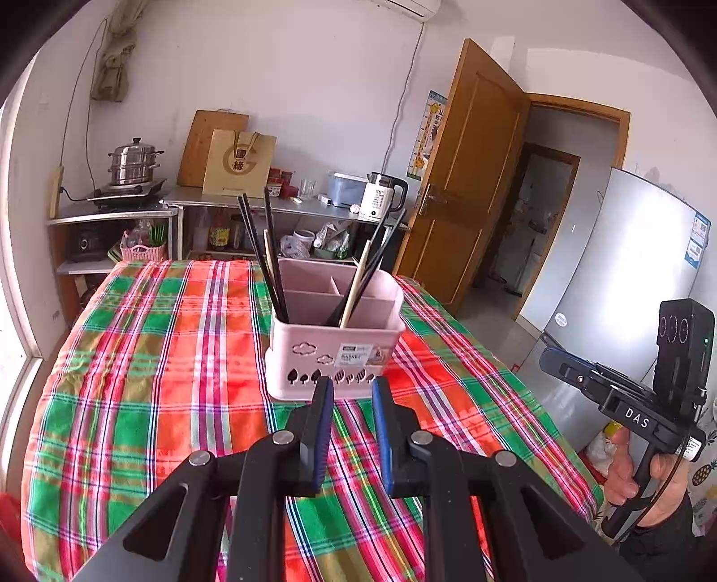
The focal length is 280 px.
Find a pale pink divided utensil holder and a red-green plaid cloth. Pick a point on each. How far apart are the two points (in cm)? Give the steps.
Pale pink divided utensil holder: pixel (304, 350), depth ≈ 28.6 cm
Red-green plaid cloth: pixel (157, 374), depth ≈ 27.0 cm
Difference in the image plane ≈ 19.4 cm
Depth difference = 28.6 - 27.0 = 1.6 cm
Straight-line distance = √(difference in the image plane² + depth difference²) = √(19.4² + 1.6²) = 19.5 cm
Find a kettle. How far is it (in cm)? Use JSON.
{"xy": [379, 193], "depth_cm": 122.6}
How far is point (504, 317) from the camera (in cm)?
270.4
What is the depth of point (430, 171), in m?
1.25
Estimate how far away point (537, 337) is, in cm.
246.9
